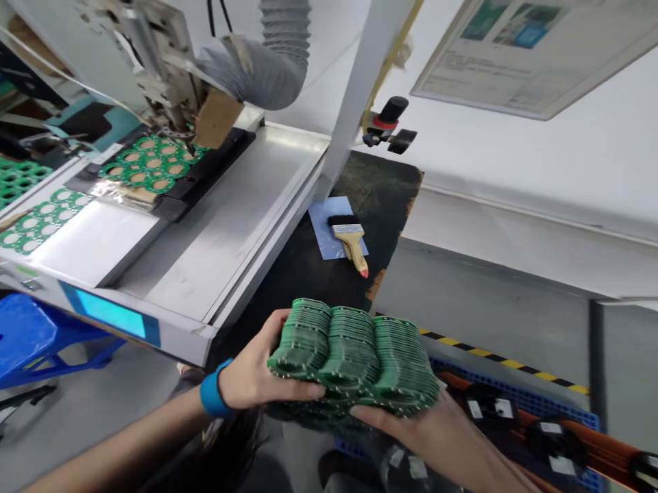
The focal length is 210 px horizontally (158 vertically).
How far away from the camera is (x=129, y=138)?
11.22 inches

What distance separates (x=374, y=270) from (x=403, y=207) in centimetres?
23.4

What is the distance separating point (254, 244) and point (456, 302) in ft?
5.45

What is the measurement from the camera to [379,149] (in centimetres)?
106.3

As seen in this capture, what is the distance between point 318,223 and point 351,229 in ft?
0.25

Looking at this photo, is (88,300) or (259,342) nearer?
(259,342)

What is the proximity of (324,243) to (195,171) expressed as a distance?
31.7 cm

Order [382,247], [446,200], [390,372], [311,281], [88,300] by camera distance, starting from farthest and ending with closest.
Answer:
1. [446,200]
2. [382,247]
3. [311,281]
4. [88,300]
5. [390,372]

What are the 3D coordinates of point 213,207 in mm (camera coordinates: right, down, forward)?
(-201, -92, 342)

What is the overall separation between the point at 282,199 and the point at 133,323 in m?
0.36

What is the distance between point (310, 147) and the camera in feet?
1.41

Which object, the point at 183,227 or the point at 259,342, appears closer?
the point at 259,342

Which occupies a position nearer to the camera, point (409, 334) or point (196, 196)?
point (409, 334)

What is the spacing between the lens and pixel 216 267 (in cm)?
30.0

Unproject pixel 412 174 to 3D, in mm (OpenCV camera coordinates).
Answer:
(215, -258, 634)

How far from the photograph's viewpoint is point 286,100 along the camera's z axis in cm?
30.8

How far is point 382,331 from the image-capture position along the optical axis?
0.21m

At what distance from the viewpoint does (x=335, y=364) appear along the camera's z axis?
0.554 ft

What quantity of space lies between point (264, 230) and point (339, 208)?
10.26 inches

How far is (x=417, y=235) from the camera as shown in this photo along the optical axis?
1.13 m

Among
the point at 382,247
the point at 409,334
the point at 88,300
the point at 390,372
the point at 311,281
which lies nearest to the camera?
the point at 390,372

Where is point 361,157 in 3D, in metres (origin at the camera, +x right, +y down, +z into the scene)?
(0.085, -0.336, 0.638)

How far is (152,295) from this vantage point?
262 mm
